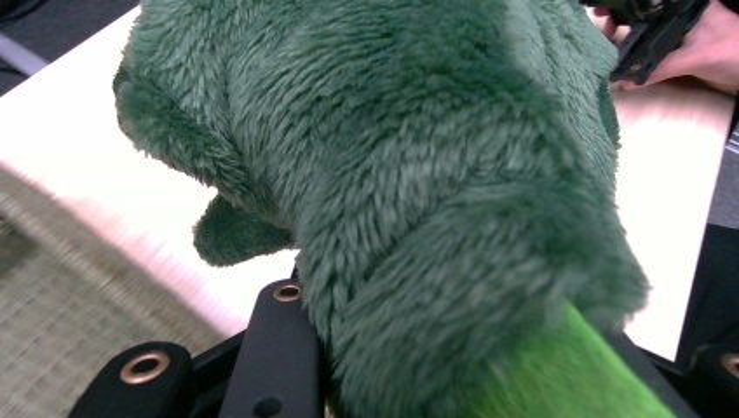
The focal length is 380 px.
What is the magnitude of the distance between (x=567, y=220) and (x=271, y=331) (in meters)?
0.058

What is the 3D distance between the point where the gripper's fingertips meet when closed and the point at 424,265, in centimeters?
4.8

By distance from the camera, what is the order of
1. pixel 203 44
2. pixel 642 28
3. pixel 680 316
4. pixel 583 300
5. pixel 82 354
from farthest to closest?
1. pixel 642 28
2. pixel 680 316
3. pixel 82 354
4. pixel 203 44
5. pixel 583 300

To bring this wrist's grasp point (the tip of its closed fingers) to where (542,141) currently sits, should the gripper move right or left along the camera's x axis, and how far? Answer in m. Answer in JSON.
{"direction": "right", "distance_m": 0.022}

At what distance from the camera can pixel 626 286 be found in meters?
0.062

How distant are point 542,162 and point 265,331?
61mm

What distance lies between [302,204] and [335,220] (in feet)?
0.034

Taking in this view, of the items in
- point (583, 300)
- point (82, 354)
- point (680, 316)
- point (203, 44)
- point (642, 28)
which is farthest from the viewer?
point (642, 28)

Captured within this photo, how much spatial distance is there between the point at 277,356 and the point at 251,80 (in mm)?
58

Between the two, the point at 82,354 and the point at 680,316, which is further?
the point at 680,316

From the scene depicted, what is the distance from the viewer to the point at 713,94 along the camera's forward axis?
1.283ft

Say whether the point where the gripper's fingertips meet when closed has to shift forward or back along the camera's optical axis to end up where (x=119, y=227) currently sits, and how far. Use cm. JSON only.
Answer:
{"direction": "forward", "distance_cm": 18.6}

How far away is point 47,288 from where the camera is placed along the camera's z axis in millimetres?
270

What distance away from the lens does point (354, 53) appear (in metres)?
0.077

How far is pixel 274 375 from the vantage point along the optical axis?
0.063 m

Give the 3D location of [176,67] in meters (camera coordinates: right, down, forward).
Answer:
(-0.045, -0.033, 0.087)

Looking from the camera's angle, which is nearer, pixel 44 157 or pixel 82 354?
pixel 82 354

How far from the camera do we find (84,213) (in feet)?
0.997

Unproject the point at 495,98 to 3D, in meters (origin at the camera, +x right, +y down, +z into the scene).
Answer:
(0.023, -0.021, 0.070)

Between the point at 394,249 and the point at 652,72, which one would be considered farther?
the point at 652,72

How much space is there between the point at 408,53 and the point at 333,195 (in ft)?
0.105

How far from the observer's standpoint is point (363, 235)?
2.80 inches

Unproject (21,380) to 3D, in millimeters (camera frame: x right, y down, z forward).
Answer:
(-224, 110, 243)

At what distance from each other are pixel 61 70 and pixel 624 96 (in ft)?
1.856

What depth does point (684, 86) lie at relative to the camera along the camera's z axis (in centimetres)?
39.5

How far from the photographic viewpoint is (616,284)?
0.062 meters

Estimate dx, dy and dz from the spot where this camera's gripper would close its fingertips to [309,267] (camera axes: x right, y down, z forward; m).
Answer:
(-0.022, 0.004, -0.037)
